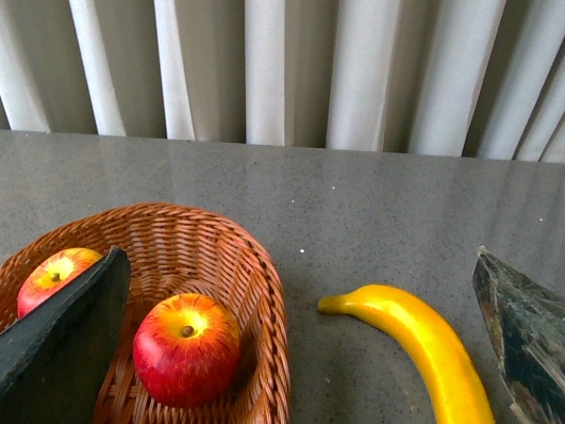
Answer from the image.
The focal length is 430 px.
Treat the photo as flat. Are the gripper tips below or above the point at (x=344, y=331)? above
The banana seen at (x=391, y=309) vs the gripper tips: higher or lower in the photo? lower
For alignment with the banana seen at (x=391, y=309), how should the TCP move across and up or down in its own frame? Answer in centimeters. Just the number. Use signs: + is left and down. (-10, 21)
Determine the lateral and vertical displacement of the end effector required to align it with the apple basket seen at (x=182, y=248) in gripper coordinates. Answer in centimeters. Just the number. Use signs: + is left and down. (8, 20)
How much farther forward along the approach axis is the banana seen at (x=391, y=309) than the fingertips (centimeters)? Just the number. 18
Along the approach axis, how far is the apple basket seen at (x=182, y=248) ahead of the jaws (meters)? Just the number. 0.24
